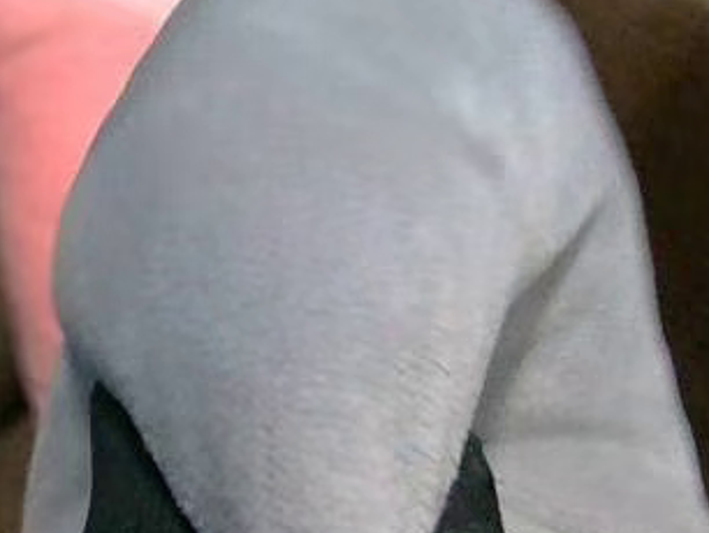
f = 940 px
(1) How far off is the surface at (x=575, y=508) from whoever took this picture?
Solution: 123 mm
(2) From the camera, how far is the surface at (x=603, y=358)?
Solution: 136 mm
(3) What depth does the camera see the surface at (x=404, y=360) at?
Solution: 64 mm
